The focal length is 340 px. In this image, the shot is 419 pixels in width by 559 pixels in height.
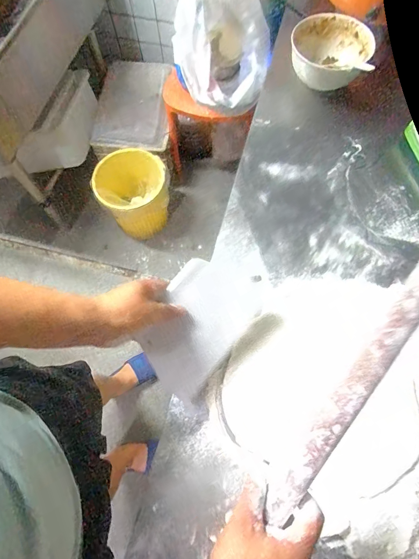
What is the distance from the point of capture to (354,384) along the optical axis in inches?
13.23

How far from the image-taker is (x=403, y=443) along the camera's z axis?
0.478 meters

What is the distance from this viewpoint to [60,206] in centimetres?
150.2

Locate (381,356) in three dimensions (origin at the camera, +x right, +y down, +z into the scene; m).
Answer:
(0.170, 0.076, 0.333)

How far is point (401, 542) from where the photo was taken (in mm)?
433

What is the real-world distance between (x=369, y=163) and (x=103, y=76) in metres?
1.138

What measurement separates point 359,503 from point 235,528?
24.2 centimetres

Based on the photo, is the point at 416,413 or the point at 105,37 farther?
the point at 105,37

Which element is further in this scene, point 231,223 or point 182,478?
point 231,223

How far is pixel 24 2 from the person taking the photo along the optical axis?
2.981 feet

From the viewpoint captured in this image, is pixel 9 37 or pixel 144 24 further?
pixel 144 24

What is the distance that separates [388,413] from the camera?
0.493m

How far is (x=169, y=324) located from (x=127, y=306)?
0.086 metres

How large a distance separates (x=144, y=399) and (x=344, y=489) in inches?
35.88

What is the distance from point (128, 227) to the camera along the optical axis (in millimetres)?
1406

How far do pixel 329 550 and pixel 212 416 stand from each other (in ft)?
0.730

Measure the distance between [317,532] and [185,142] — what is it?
1.423 m

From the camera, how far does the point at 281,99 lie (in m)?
0.698

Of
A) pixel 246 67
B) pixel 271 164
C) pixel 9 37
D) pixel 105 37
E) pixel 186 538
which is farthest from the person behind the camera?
pixel 105 37

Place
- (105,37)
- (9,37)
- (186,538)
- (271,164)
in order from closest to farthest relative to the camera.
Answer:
(186,538) → (271,164) → (9,37) → (105,37)

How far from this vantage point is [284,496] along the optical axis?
330 mm

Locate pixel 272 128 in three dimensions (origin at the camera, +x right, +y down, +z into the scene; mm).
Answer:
(127, -303, 676)

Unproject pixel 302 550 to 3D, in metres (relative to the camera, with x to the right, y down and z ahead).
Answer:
(0.083, 0.241, 0.300)
